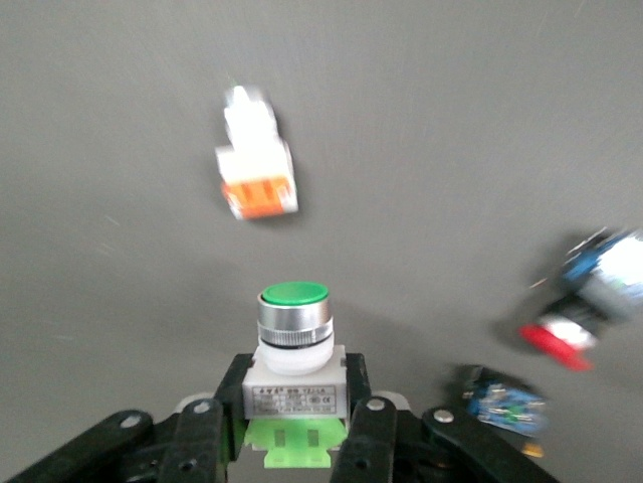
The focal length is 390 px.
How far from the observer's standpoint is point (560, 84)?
22.7 cm

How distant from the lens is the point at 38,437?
26.9cm

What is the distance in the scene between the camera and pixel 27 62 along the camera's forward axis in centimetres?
23.5

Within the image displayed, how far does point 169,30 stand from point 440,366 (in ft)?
0.877

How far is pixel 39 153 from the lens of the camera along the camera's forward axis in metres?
0.242

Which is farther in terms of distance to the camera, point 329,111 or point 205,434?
point 329,111

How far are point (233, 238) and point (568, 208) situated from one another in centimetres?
20.8

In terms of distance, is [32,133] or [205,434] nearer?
[205,434]

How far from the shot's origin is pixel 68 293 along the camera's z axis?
25.4 centimetres

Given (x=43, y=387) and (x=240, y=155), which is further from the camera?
(x=43, y=387)

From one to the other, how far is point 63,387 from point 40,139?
0.541ft

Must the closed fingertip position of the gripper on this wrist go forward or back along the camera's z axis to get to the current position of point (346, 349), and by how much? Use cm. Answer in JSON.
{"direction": "forward", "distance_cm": 9.0}

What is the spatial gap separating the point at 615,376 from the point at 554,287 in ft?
0.243

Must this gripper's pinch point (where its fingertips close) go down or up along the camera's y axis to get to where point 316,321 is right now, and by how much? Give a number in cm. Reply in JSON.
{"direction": "up", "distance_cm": 3.5}

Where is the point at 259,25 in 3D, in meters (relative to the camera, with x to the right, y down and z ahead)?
(-0.038, -0.130, 0.228)

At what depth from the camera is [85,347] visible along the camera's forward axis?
0.259m

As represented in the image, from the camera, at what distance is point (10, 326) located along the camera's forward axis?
259 millimetres

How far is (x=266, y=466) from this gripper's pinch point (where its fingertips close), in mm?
31

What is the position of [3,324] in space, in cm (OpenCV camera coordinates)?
(-21.5, 5.3, 25.9)

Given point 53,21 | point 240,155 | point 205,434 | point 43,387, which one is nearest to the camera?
point 205,434

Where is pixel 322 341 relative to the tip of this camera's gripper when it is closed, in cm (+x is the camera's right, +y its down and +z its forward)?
(0.9, -2.7, -2.2)

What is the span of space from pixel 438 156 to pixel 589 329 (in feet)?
0.441

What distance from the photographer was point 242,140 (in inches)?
8.31

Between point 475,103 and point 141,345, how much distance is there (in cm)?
26.2

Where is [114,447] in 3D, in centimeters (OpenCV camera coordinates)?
(-5.4, 5.2, 9.9)

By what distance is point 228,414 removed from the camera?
0.124 meters

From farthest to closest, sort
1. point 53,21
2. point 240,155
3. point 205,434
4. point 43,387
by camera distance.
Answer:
point 43,387
point 53,21
point 240,155
point 205,434
